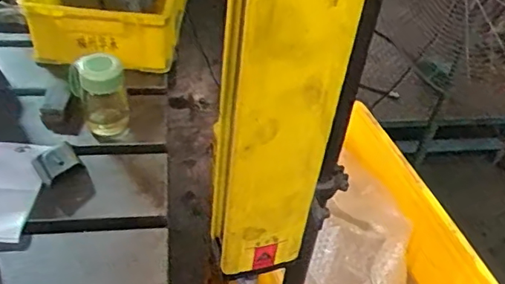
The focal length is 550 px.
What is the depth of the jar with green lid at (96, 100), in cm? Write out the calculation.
Edge pixels: (93, 53), (105, 138)
Real size: about 13.5 cm
Size in pixels = sqrt((105 - 93)^2 + (138 - 53)^2) = 86 px
Distance from the camera = focal length * real size / size in pixels = 550 * 13.5 / 86 = 86.3 cm
